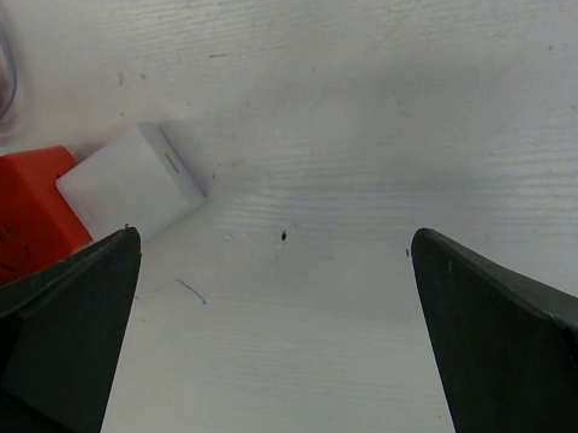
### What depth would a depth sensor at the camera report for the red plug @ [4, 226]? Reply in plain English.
The red plug @ [4, 226] has a depth from the camera of 23.2cm.

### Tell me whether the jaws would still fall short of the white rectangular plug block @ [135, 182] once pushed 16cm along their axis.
No.

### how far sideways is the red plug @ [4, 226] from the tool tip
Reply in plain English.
The left/right displacement of the red plug @ [4, 226] relative to the tool tip is 13.5cm to the left.

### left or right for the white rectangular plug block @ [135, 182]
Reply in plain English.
To line up with the white rectangular plug block @ [135, 182], the gripper must shift left.

